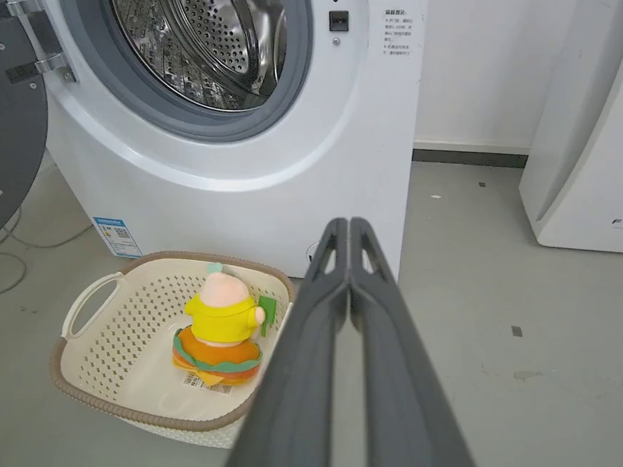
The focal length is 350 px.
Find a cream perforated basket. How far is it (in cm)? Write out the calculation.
Pixel: (114, 370)
Opposite edges: (134, 424), (201, 254)
Span in pixels = sqrt((201 - 134)^2 + (424 - 254)^2) = 183 px
True span ≈ 25.1 cm
Depth = focal length * true span / span in pixels = 350 * 25.1 / 183 = 48.0 cm
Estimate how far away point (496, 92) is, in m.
0.886
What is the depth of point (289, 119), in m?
0.489
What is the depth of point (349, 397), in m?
0.526
